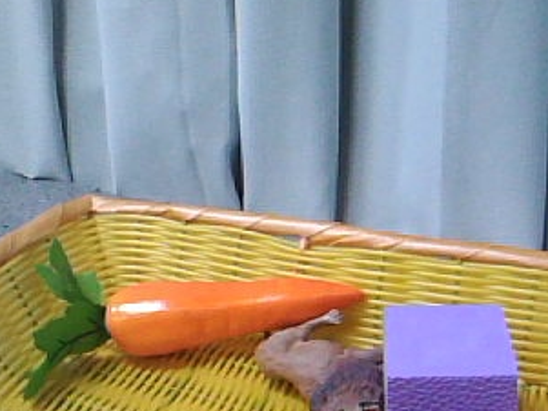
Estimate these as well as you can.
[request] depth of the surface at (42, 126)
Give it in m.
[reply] 0.771 m.
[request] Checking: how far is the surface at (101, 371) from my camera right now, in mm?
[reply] 493 mm.
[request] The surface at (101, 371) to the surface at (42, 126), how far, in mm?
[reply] 334 mm.
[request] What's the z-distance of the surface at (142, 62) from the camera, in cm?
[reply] 68.3 cm.
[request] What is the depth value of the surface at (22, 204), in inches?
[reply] 29.2 in.
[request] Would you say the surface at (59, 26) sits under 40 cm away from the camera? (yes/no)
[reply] No.
